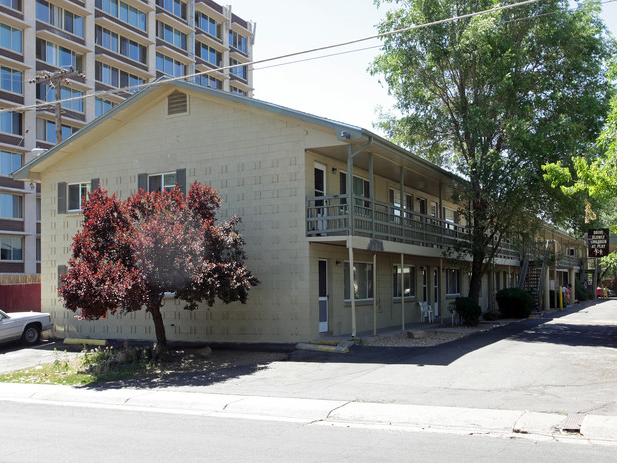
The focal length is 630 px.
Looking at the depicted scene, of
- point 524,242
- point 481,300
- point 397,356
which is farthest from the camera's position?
point 481,300

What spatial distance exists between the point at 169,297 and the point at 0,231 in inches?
1041

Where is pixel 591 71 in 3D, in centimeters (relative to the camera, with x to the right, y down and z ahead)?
(1023, -578, 2272)

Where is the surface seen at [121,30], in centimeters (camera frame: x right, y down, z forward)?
(-1547, -1663, 5165)

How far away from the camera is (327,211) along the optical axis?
743 inches

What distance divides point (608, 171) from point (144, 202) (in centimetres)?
1169

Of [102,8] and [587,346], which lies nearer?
[587,346]

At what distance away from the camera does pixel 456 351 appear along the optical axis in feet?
53.5

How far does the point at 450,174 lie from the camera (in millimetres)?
23673

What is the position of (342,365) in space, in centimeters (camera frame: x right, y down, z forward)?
(80, 315, 1470)

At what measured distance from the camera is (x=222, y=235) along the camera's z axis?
15864 millimetres

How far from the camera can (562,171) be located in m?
17.1

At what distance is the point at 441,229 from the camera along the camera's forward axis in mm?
25063

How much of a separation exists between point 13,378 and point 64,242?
7.77 metres

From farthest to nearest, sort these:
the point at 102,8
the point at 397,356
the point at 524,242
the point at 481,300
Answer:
the point at 102,8 → the point at 481,300 → the point at 524,242 → the point at 397,356

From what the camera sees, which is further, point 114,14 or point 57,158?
point 114,14

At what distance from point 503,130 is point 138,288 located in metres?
14.9

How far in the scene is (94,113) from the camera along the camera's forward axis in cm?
4920

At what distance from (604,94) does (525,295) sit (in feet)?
32.8

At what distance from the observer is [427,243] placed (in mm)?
23446

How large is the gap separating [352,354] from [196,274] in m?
4.52

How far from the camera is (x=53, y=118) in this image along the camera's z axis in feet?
148

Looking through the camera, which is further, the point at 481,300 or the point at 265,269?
the point at 481,300
